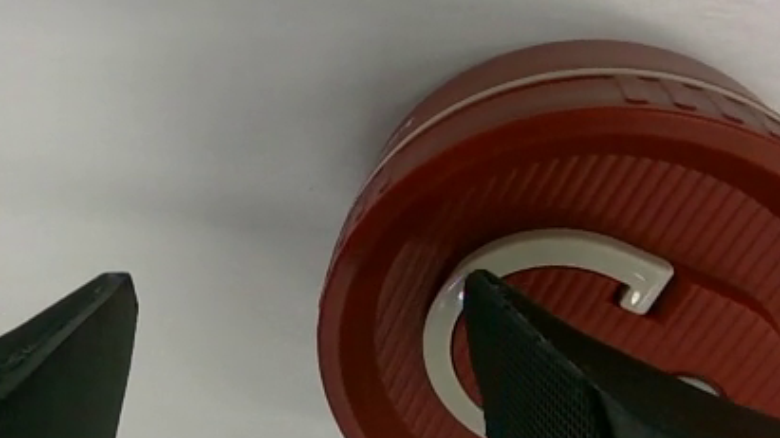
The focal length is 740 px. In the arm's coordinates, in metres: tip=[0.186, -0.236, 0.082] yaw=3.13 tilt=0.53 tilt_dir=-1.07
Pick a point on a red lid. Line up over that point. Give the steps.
Red lid: pixel (613, 160)
Going straight down, the gripper lands at: (363, 165)
Offset right in the picture ≈ 0.058 m
Offset up in the picture ≈ 0.028 m
Picture right, in the arm's axes = (cos(yaw), sin(yaw)) = (cos(3.13), sin(3.13)) = (-1.000, 0.012)
Picture up, in the arm's axes = (-sin(yaw), cos(yaw)) = (-0.012, -1.000)
Move = offset right × picture right + offset up × picture up = 0.058 × (-1.000, 0.012) + 0.028 × (-0.012, -1.000) = (-0.058, -0.027) m
Target = tip + move = (0.186, -0.236) + (-0.058, -0.027) = (0.128, -0.263) m
Distance to move = √((-0.058)² + (-0.027)²) = 0.064 m
Lined up before the move (within 0.02 m)? 0.064 ≥ 0.02, so no
